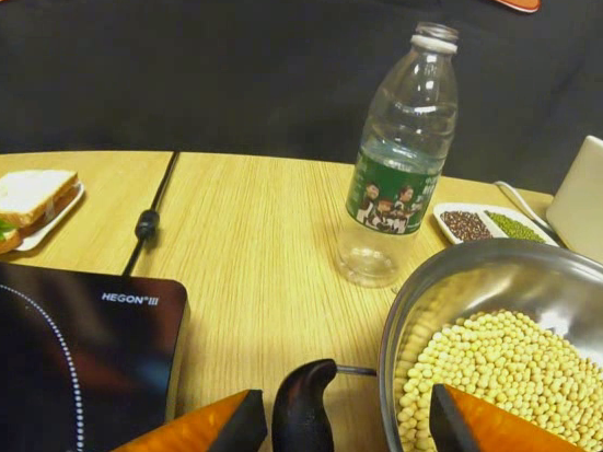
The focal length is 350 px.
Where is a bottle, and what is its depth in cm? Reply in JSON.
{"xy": [410, 123], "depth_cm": 21.2}
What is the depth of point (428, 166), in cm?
22.7
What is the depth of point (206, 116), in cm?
46.9
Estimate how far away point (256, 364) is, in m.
0.21
